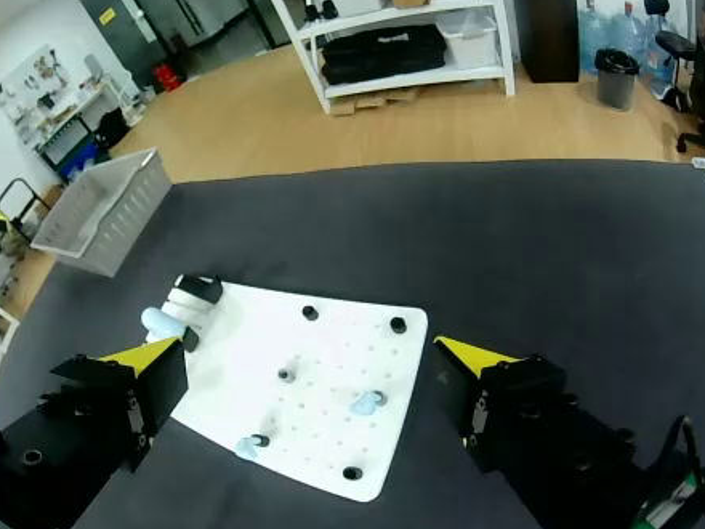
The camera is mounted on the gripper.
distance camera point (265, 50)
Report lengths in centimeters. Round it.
319
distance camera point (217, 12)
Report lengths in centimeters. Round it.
276
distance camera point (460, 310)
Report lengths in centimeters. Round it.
27
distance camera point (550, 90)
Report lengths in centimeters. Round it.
146
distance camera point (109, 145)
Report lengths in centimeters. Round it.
310
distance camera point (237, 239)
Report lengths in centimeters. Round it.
40
